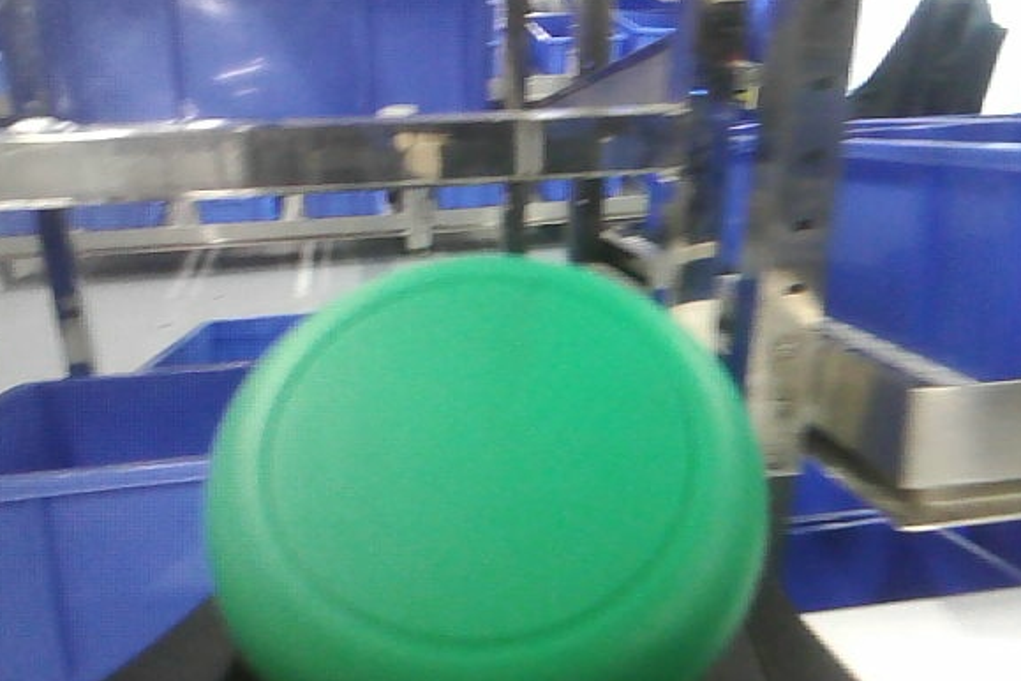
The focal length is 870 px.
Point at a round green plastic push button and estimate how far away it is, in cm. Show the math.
Position in the image: (491, 510)
Edge pixels: (207, 529), (765, 496)
Apparent span = √((765 - 207)² + (529 - 496)²) = 559 px
Real span ≈ 4.7 cm
Distance from the camera = focal length × real span / apparent span = 870 × 4.7 / 559 = 7.3 cm
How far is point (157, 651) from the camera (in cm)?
8.4
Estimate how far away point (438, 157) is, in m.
0.550
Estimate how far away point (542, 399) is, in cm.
7.6
